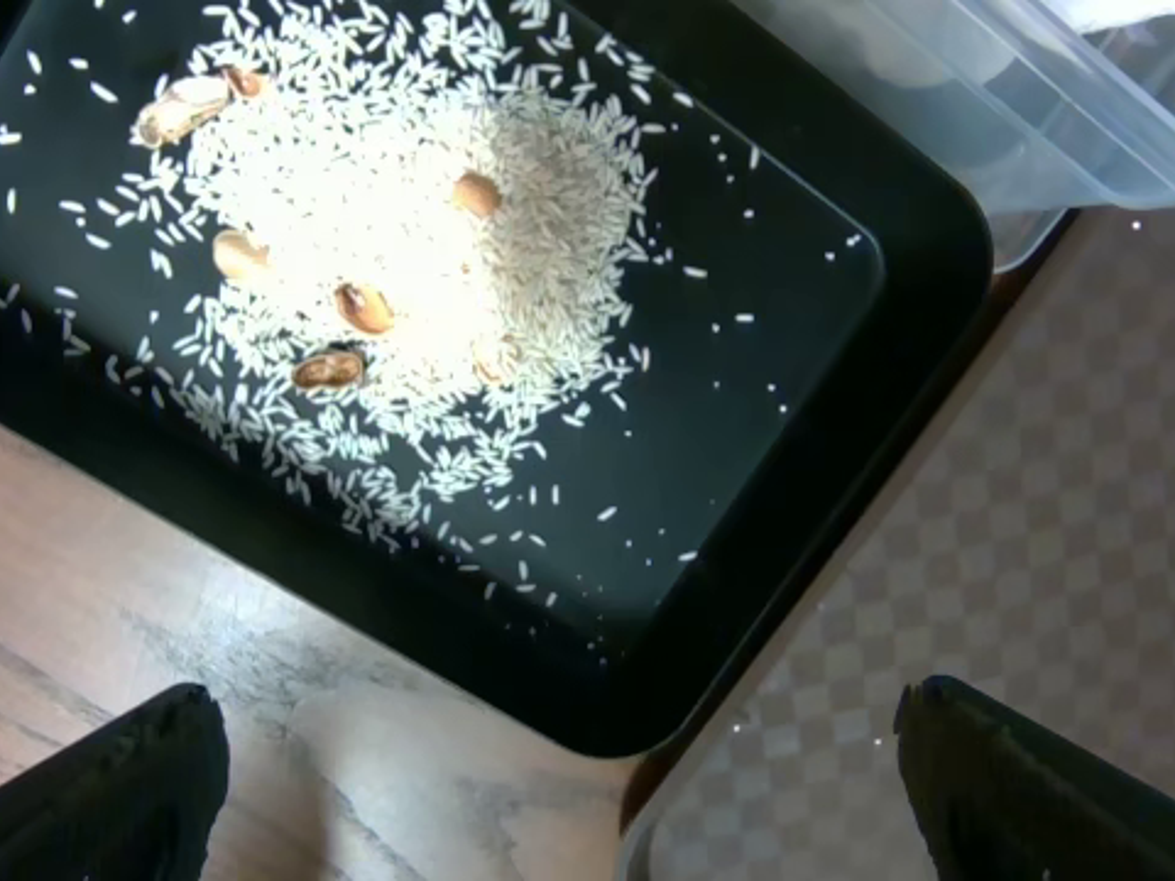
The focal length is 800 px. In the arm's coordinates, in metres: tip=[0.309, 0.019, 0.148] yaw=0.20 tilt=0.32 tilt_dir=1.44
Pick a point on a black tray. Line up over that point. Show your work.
Black tray: at (750, 475)
Spot straight below the gripper: (498, 474)
Gap right in the image ≈ 0.080 m
Gap up in the image ≈ -0.001 m
Image right, in the arm's axes = (cos(yaw), sin(yaw)) = (cos(0.20), sin(0.20)) = (0.980, 0.199)
Image up, in the arm's axes = (-sin(yaw), cos(yaw)) = (-0.199, 0.980)
Move = gap right × image right + gap up × image up = 0.080 × (0.980, 0.199) + (-0.001) × (-0.199, 0.980) = (0.079, 0.015) m
New position = tip + move = (0.309, 0.019) + (0.079, 0.015) = (0.388, 0.034) m
Distance to move = √(0.079² + 0.015²) = 0.080 m
Lined up before moving (within 0.02 m)? 0.080 ≥ 0.02, so no
